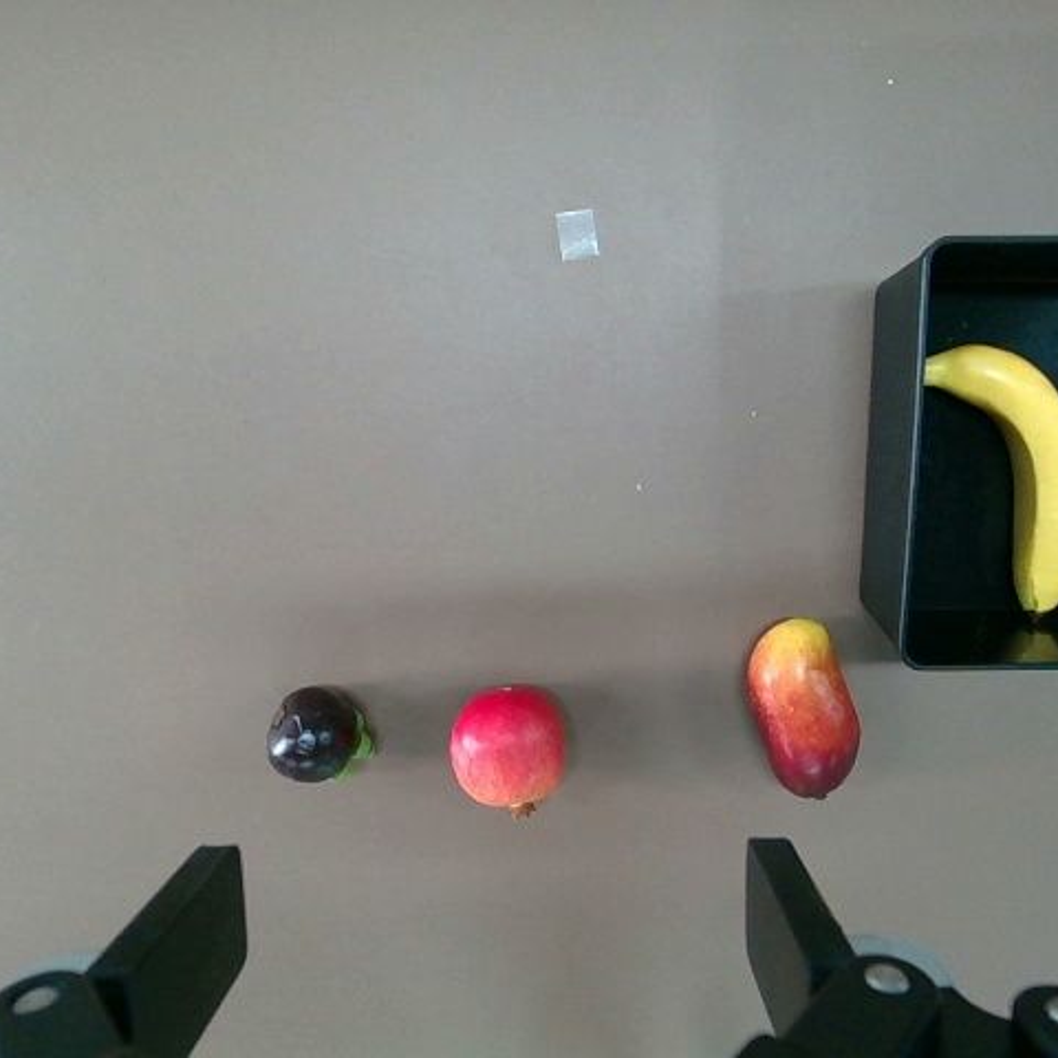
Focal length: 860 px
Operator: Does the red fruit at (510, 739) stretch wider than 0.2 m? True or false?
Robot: False
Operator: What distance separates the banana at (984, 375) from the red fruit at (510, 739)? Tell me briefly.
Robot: The banana at (984, 375) and the red fruit at (510, 739) sit about 37.2 cm from each other.
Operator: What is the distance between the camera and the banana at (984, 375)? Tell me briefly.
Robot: The distance between the lens and the banana at (984, 375) is 52.7 cm.
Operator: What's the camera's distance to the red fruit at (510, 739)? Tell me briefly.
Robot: The depth of the red fruit at (510, 739) is 53.8 cm.
